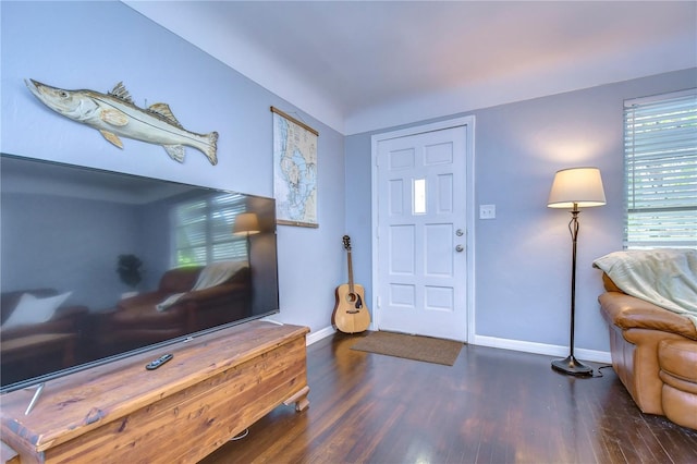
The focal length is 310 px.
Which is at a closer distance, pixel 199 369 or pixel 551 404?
pixel 199 369

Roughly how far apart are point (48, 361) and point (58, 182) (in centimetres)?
60

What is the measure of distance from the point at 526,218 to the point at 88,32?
121 inches

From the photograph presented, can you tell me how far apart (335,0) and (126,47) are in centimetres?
114

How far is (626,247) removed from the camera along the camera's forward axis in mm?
2346

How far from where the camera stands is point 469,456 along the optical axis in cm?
137

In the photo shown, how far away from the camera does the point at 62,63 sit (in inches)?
52.7

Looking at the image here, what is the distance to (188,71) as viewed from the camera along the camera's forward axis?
186 cm

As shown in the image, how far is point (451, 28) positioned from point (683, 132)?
1822mm

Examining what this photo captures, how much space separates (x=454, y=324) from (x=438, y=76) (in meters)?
2.22

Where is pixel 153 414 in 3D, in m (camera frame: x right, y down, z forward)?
(-0.67, 0.63, 1.08)

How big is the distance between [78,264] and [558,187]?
2.73 meters

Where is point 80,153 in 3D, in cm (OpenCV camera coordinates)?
(-118, -35, 138)

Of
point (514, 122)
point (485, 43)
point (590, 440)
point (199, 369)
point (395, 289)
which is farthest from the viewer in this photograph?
point (395, 289)

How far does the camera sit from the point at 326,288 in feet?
10.2

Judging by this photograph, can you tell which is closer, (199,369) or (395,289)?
(199,369)

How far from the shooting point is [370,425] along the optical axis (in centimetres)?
161

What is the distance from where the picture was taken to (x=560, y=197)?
220cm

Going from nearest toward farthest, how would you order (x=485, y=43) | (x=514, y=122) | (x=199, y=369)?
(x=199, y=369), (x=485, y=43), (x=514, y=122)

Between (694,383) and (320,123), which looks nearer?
(694,383)

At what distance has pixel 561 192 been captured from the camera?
7.22ft

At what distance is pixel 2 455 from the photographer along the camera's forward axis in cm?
89

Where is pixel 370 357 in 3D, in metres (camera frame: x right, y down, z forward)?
(0.18, 1.02, 2.54)
